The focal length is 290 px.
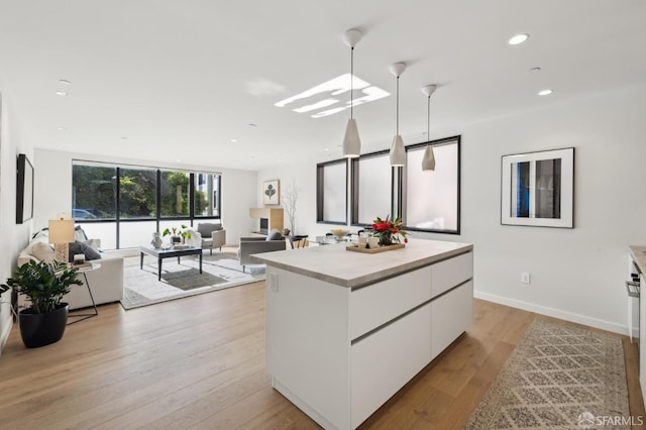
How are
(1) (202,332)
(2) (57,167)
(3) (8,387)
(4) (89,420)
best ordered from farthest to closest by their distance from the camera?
(2) (57,167), (1) (202,332), (3) (8,387), (4) (89,420)

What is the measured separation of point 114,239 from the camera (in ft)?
23.4

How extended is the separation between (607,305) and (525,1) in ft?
10.5

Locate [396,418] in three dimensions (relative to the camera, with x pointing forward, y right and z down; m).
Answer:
(1.81, 0.45, 1.26)

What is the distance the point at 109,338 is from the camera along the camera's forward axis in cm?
287

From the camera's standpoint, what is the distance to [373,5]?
67.7 inches

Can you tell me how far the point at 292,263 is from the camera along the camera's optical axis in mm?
1901

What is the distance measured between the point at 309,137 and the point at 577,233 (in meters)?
3.83

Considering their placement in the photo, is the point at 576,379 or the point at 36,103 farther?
the point at 36,103

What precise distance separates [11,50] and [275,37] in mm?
2010

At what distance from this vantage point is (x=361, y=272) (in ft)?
5.58

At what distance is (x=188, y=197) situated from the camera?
8.31 meters

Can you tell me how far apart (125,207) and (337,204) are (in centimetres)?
528

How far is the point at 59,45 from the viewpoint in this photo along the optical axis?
2133 millimetres

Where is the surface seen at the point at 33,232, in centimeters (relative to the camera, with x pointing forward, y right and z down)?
(579, -572, 35)

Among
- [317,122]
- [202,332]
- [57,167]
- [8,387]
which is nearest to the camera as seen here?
[8,387]

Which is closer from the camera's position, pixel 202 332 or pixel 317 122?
pixel 202 332

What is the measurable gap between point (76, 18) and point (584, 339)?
16.0 ft

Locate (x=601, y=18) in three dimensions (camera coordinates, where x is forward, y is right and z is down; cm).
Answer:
(182, 173, -122)

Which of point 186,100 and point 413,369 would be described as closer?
point 413,369

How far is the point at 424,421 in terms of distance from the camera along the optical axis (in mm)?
1784

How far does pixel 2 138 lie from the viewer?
2625mm

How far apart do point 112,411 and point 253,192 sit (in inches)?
308
